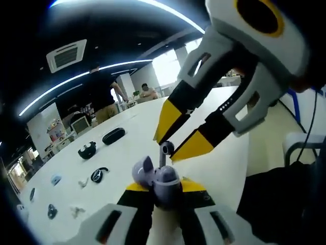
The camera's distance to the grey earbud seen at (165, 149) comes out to 11.4 cm.
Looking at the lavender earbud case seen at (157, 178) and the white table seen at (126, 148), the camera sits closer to the lavender earbud case.
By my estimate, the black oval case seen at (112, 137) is 33.6 cm from the camera.
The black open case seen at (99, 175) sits 17.1 cm from the camera.
